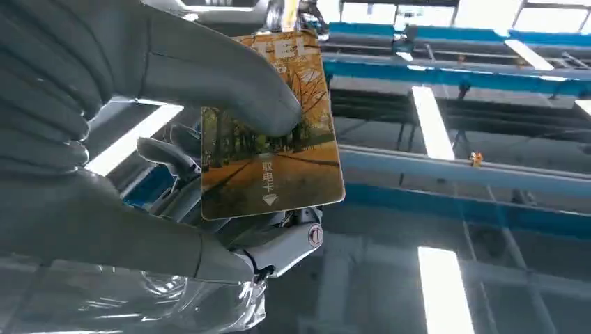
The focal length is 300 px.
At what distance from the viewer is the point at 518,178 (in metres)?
2.251

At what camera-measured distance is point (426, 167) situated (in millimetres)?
2326
